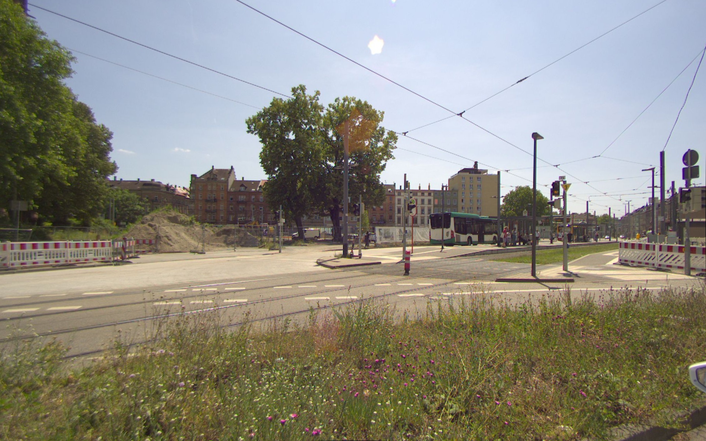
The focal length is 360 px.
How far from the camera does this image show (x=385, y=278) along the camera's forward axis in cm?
1135

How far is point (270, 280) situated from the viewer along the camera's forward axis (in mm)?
10571

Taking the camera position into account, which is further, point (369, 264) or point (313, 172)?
point (313, 172)

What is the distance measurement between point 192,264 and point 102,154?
115ft

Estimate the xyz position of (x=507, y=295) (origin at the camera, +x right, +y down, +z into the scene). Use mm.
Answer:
(3424, 1565, 8184)

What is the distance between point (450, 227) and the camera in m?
32.9

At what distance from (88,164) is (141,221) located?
277 inches

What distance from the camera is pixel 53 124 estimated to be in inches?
1083

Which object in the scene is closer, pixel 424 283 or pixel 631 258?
pixel 424 283

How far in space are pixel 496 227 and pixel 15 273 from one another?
34029 millimetres

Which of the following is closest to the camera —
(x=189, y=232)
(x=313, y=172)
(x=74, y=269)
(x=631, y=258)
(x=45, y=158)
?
(x=74, y=269)

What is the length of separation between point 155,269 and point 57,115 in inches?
898

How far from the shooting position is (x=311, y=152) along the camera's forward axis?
4489 cm

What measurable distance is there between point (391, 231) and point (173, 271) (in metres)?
27.5

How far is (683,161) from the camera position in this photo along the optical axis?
1381cm

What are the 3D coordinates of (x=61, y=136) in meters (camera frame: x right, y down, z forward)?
(-22.78, -6.43, 28.00)

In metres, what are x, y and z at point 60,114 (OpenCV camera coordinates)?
(-23.72, -8.41, 29.11)

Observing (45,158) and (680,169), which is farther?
(45,158)

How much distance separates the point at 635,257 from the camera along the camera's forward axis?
17905 mm

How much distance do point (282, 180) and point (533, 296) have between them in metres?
43.7

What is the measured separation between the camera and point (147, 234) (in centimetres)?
2955

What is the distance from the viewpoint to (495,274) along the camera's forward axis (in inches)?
484

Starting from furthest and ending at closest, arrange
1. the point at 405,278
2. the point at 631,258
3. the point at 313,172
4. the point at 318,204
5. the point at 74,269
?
the point at 318,204
the point at 313,172
the point at 631,258
the point at 74,269
the point at 405,278
